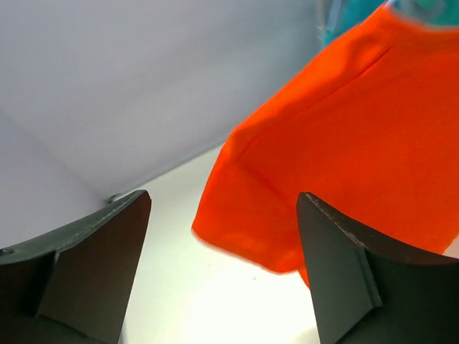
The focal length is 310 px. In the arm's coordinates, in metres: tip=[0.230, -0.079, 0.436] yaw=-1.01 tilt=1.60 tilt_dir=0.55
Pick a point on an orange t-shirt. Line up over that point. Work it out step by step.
Orange t-shirt: at (374, 130)
Spot straight below the gripper: below the picture
Error right in the picture ≈ 0.090 m
Error up in the picture ≈ 0.062 m
Picture right, in the arm's axes = (cos(yaw), sin(yaw)) = (cos(-1.01), sin(-1.01)) = (0.532, -0.847)
Picture up, in the arm's axes = (-sin(yaw), cos(yaw)) = (0.847, 0.532)
Move = error right * picture right + error up * picture up = 0.090 * (0.532, -0.847) + 0.062 * (0.847, 0.532) = (0.100, -0.043) m
Target = tip + move = (0.230, -0.079) + (0.100, -0.043) = (0.330, -0.122) m
Length of the move = sqrt(0.100^2 + (-0.043)^2) = 0.109 m
Lined up before moving (within 0.02 m)? 0.109 >= 0.02, so no
